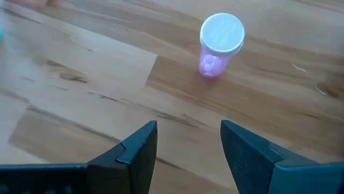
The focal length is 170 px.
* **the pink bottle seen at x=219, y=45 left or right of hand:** right
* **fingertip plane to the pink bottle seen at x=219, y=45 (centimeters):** 1.4
